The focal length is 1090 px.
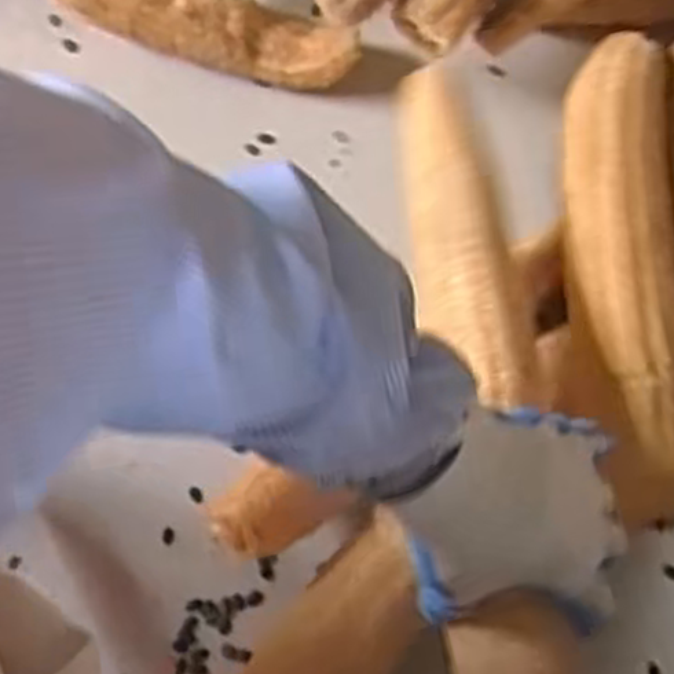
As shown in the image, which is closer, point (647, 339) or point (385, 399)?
point (385, 399)

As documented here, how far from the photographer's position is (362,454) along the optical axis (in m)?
0.42

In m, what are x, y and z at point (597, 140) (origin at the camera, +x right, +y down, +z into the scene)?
(0.170, -0.128, 0.707)

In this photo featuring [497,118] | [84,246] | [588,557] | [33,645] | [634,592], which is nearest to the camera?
[84,246]

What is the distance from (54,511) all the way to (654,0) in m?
0.58

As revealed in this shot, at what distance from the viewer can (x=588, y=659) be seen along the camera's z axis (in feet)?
2.40

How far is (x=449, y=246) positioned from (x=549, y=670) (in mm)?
262

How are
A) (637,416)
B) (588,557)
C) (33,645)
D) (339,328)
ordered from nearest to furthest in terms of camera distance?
(339,328) < (33,645) < (588,557) < (637,416)

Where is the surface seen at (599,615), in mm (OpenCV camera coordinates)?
(128, 136, 530)

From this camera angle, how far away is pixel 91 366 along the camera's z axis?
321mm

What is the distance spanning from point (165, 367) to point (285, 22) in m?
0.54

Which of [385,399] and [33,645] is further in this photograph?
[33,645]

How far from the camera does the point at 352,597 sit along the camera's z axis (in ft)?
2.15

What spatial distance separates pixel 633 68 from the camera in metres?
0.74

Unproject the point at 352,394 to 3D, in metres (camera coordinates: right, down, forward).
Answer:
(0.006, 0.021, 0.404)

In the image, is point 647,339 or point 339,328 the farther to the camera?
point 647,339

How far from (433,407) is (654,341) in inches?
10.77

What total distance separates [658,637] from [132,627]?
1.155 ft

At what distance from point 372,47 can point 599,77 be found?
0.644 ft

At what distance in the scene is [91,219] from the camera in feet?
0.93

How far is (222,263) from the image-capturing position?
363 millimetres

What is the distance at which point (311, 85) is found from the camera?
82.4cm

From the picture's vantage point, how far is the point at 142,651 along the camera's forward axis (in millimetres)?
731
